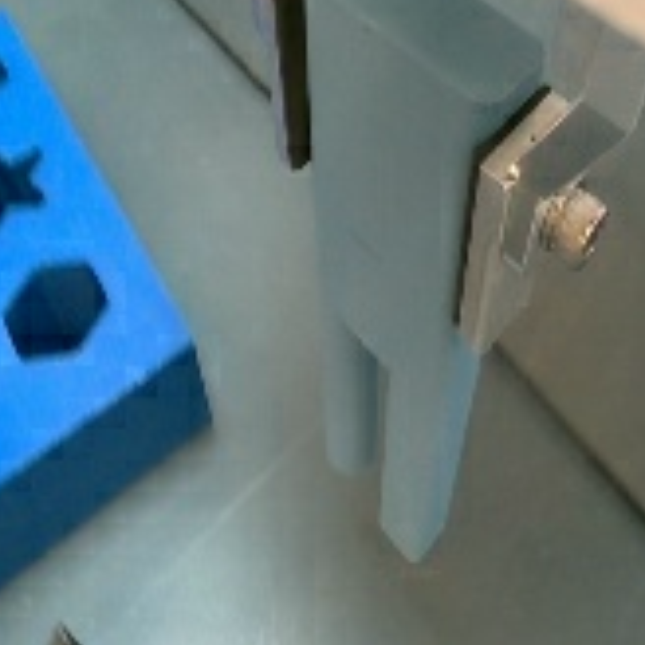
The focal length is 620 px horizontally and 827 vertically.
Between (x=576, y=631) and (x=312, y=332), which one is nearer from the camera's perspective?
(x=576, y=631)

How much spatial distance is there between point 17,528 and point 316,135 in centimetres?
19.0

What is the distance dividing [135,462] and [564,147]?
231 mm

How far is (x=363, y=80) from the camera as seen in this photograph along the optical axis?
0.408 ft

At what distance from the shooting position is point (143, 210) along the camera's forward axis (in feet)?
1.212

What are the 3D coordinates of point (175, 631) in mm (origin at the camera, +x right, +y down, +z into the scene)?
(-61, 97, 258)

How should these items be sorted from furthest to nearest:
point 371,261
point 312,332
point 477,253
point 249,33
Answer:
point 249,33, point 312,332, point 371,261, point 477,253

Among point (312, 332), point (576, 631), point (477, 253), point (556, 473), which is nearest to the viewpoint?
point (477, 253)

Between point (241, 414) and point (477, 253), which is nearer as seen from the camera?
point (477, 253)

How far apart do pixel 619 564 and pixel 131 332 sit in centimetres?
22.8

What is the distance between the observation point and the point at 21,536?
0.259m

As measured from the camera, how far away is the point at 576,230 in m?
0.105

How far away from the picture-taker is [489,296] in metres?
0.124

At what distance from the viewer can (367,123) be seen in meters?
0.129

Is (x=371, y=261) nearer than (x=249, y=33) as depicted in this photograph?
Yes

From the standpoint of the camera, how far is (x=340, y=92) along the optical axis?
5.19 inches

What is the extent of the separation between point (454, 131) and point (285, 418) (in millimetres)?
206

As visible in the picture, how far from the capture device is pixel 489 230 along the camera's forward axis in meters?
0.114

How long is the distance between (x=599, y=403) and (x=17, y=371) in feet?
0.841

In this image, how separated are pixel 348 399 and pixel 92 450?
12.0 centimetres

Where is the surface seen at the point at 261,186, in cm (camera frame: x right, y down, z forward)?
(-3.6, -6.2, 37.7)

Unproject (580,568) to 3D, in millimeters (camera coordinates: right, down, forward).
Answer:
(115, 83, 265)

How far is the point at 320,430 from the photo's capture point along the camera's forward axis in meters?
0.300
